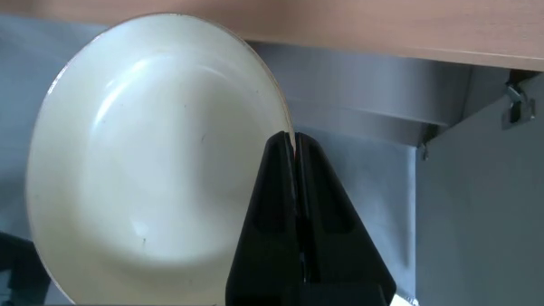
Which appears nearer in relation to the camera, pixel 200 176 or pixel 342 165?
pixel 200 176

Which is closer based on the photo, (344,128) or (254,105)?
(254,105)

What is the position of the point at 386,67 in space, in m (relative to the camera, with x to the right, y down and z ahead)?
(0.217, -0.163, 0.564)

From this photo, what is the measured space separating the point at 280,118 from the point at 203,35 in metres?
0.060

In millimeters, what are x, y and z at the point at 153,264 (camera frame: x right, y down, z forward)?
(-67, 64, 168)

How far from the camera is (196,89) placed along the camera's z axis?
16.5 centimetres

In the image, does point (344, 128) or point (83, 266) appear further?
point (344, 128)

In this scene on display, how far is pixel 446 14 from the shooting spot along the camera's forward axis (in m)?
0.206

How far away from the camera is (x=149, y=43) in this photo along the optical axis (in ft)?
0.524

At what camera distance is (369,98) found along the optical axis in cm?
56.5

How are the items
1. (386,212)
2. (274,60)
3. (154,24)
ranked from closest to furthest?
(154,24), (274,60), (386,212)

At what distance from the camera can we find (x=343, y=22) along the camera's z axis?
0.735 ft

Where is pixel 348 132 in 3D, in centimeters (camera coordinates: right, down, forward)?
(22.1, -5.8, 85.6)

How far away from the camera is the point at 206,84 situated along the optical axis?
163 mm

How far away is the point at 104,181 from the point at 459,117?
553 millimetres

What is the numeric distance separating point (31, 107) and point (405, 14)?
0.704m

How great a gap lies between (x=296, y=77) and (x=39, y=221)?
52.6 centimetres

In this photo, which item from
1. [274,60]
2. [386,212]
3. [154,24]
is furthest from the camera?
[386,212]

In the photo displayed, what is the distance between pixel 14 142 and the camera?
23.48 inches

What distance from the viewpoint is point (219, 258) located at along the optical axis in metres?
0.161

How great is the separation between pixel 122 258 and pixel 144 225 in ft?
0.068

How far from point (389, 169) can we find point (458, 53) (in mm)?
751

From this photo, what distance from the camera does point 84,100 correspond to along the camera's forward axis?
0.170 metres
